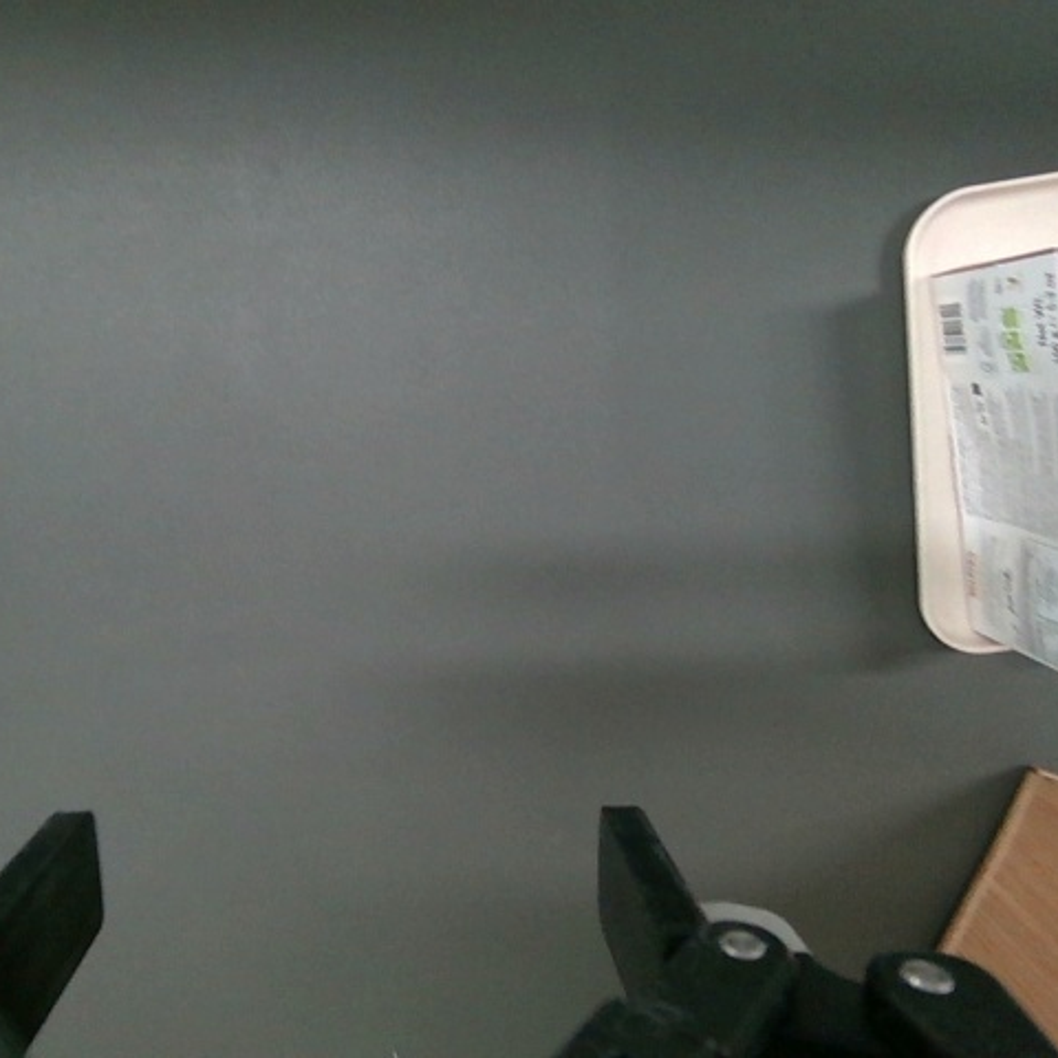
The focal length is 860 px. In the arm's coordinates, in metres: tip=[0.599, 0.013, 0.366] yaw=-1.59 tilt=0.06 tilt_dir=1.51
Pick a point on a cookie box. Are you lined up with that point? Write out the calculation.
Cookie box: at (1043, 441)
Where the gripper would land: (415, 529)
Offset right in the image ≈ 0.317 m
Offset up in the image ≈ 0.054 m
Image right, in the arm's axes = (cos(yaw), sin(yaw)) = (cos(-1.59), sin(-1.59)) = (-0.019, -1.000)
Image up, in the arm's axes = (-sin(yaw), cos(yaw)) = (1.000, -0.019)
Move = offset right * image right + offset up * image up = 0.317 * (-0.019, -1.000) + 0.054 * (1.000, -0.019) = (0.048, -0.318) m
Target = tip + move = (0.599, 0.013) + (0.048, -0.318) = (0.647, -0.305) m
Length of the move = sqrt(0.048^2 + (-0.318)^2) = 0.322 m
Lined up (within 0.02 m)? 0.322 >= 0.02, so no
